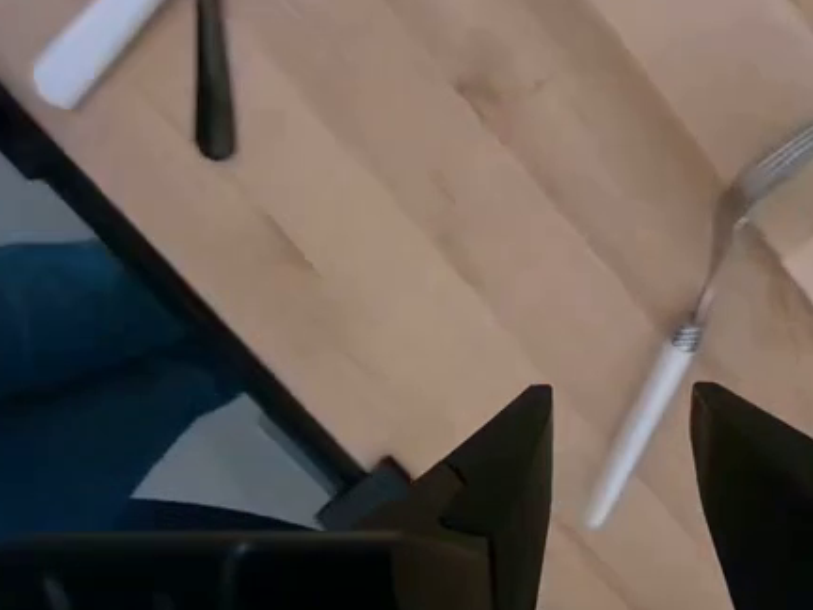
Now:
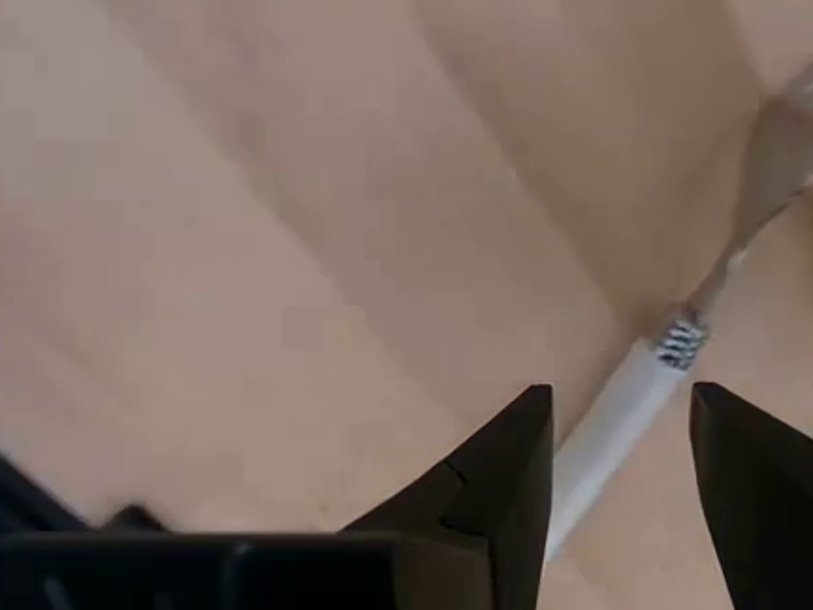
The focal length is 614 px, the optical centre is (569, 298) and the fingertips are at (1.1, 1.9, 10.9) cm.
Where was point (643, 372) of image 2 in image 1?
[667, 353]
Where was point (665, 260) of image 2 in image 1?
[674, 285]
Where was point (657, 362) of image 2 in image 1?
[674, 348]
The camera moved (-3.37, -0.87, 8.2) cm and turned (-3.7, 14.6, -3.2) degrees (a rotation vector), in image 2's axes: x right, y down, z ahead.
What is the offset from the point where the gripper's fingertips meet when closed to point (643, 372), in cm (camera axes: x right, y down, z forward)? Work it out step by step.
In image 1: (667, 353)
Lens distortion: small
Without the rotation = (667, 353) rotated by (3.7, -14.6, 3.2) degrees = (507, 314)
Parallax in x = 507 - 643 = -136 px
Pixels from centre = 507 - 569 = -62 px
Depth = (focal length · move right - pixels from centre · move ahead) / parallax = (614 · (-3.37) - (-62) · 8.2) / (-136) = (-2069.18 - (-508.4)) / (-136) = -1560.78 / (-136) = 11.5 cm
Right of the camera = (x - centre x) · depth / focal length = (643 - 569) · 11.5 / 614 = 1.4 cm
Down from the camera = (y - centre y) · depth / focal length = (372 - 298) · 11.5 / 614 = 1.4 cm
Offset = (right, down, depth) - fingertips = (1.4, 1.4, 11.5) - (1.1, 1.9, 10.9) = (0.3, -0.5, 0.6) cm
Would closing now pinch that exact spot? maybe
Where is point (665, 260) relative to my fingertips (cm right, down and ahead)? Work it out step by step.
In image 1: (674, 285)
Lens distortion: small
Without the rotation = (674, 285) rotated by (3.7, -14.6, 3.2) degrees = (518, 247)
Parallax in x = 518 - 665 = -147 px
Pixels from centre = 518 - 569 = -51 px
Depth = (focal length · move right - pixels from centre · move ahead) / parallax = (614 · (-3.37) - (-51) · 8.2) / (-147) = (-2069.18 - (-418.2)) / (-147) = -1650.98 / (-147) = 11.2 cm
Right of the camera = (x - centre x) · depth / focal length = (665 - 569) · 11.2 / 614 = 1.8 cm
Down from the camera = (y - centre y) · depth / focal length = (260 - 298) · 11.2 / 614 = -0.7 cm
Offset = (right, down, depth) - fingertips = (1.8, -0.7, 11.2) - (1.1, 1.9, 10.9) = (0.7, -2.6, 0.3) cm
Would closing now pinch that exact spot? no
